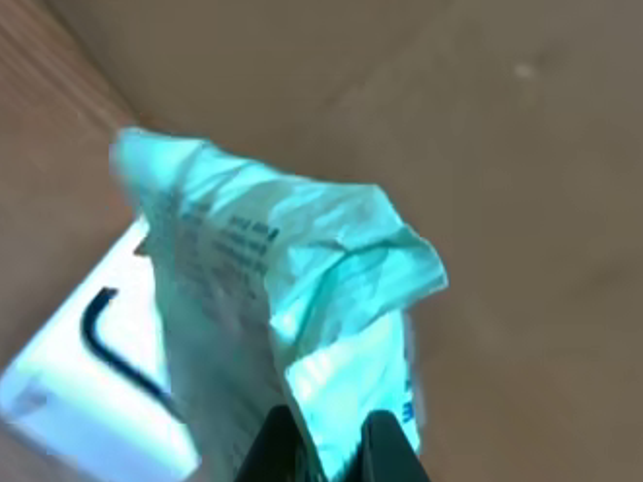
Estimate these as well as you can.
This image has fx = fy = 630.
[INFO] the spot at <101, 481> camera range: 30.6 cm
[INFO] the scanner at pixel <96, 399> / the spot at <422, 220> distance: 18.2 cm
[INFO] viewer distance to the scanner at pixel <96, 399>: 27.6 cm
[INFO] sensor-to-spot at <51, 117> distance: 37.2 cm
